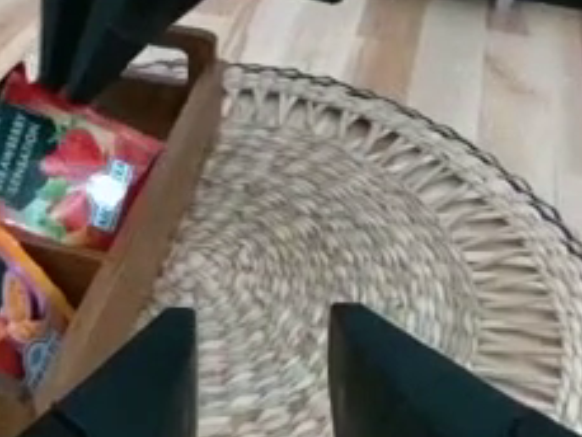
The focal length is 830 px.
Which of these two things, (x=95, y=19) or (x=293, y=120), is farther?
(x=293, y=120)

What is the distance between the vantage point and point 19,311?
29.9 centimetres

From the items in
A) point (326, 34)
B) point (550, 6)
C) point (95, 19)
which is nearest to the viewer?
point (95, 19)

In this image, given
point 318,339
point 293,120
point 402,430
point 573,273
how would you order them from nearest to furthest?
point 402,430 → point 318,339 → point 573,273 → point 293,120

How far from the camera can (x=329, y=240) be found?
41.1cm

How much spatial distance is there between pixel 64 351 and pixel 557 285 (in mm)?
239

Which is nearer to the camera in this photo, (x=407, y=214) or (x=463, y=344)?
(x=463, y=344)

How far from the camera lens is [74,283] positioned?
0.32 meters

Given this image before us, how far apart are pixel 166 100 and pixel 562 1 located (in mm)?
349

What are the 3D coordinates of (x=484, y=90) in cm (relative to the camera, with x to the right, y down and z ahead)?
(12.1, -8.2, 54.2)

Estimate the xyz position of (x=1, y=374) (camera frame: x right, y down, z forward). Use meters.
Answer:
(-0.093, 0.050, 0.256)

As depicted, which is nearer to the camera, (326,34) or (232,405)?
(232,405)

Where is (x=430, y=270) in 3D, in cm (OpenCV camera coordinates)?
(6.5, 2.5, 40.5)

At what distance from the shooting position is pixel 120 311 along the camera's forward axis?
12.77 inches

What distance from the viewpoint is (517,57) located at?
57.8 cm

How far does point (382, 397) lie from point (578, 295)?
13.44 inches

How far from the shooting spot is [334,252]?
40.6 centimetres

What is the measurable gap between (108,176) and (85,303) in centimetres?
6.8

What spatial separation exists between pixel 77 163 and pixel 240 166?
12.5 centimetres

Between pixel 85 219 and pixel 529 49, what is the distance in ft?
1.24

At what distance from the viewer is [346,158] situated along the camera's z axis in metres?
0.46

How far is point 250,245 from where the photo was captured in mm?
401

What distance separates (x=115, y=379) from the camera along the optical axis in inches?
3.17
